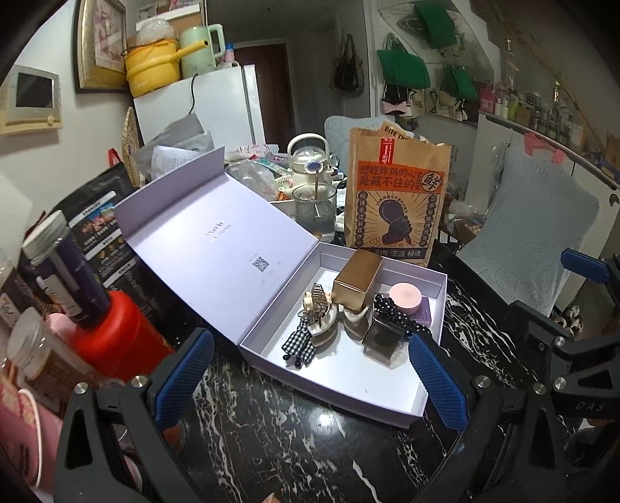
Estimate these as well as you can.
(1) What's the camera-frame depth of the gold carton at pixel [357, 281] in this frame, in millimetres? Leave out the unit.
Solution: 304
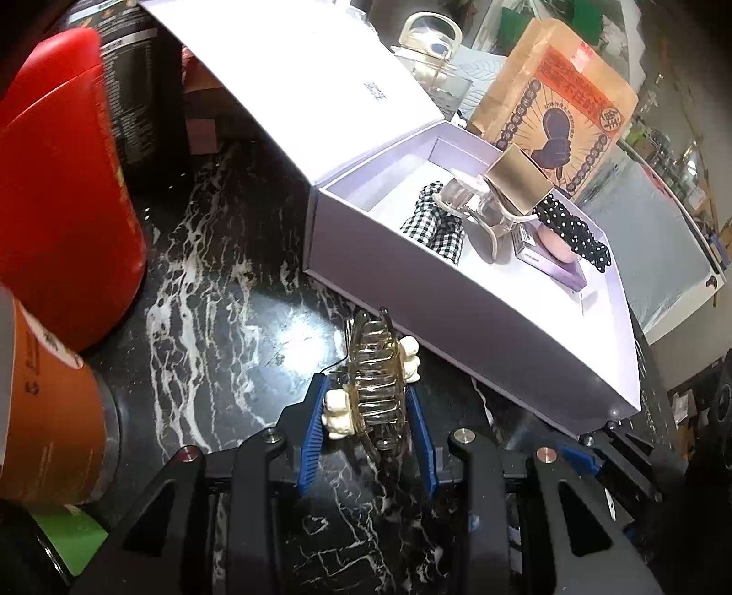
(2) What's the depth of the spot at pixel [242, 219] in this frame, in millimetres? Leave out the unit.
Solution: 175
